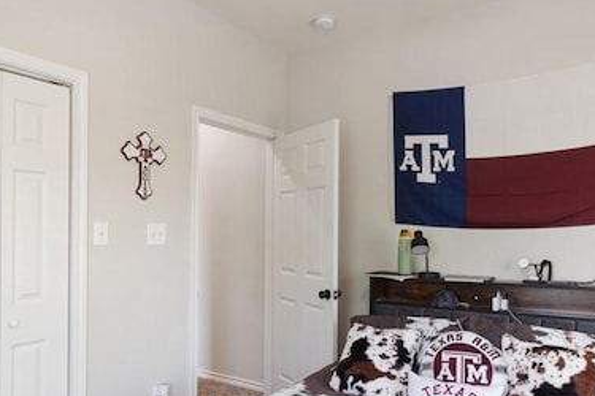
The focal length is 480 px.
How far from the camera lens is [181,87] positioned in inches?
120

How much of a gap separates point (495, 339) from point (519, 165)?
1123 millimetres

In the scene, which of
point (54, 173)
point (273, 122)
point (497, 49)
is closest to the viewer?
point (54, 173)

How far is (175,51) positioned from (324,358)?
2114mm

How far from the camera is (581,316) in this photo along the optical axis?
7.71 feet

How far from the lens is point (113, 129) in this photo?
2.65 m

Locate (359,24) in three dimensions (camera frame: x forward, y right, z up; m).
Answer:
(3.31, 0.42, 1.13)

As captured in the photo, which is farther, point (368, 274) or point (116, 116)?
point (368, 274)

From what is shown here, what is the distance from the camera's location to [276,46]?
12.2 ft

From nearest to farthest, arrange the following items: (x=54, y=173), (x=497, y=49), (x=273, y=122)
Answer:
(x=54, y=173)
(x=497, y=49)
(x=273, y=122)

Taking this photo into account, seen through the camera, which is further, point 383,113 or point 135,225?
point 383,113

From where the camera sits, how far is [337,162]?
306 cm

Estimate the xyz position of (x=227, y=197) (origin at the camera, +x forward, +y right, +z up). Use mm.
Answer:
(4230, -592, -8)

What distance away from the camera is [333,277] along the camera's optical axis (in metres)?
3.03

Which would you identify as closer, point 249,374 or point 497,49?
point 497,49

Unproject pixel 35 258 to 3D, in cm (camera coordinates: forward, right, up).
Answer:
(231, -122, -29)

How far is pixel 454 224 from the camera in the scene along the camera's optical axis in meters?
2.97

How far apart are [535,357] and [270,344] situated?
216 cm

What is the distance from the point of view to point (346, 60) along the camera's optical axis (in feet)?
11.7

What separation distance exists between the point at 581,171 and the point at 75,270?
106 inches

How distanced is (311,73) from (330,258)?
1.49 meters

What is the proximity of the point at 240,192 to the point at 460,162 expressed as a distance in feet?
6.18

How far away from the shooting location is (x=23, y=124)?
2303 mm
